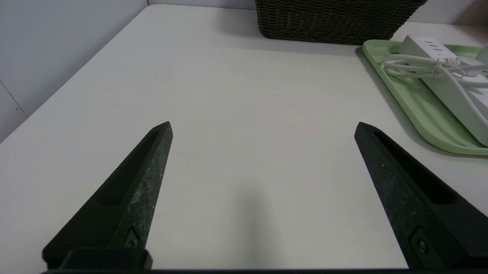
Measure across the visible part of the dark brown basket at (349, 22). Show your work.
Actual span: about 23.9 cm
Edge pixels: (258, 22), (404, 22)
Apparent span = 404 - 258 = 146 px
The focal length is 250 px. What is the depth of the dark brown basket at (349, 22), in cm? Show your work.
Depth = focal length * actual span / apparent span = 250 * 23.9 / 146 = 40.9 cm
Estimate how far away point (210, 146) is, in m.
0.246
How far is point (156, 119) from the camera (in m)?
0.271
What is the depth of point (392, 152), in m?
0.095
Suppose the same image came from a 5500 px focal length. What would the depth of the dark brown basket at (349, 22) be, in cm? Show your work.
Depth = focal length * actual span / apparent span = 5500 * 23.9 / 146 = 900.3 cm
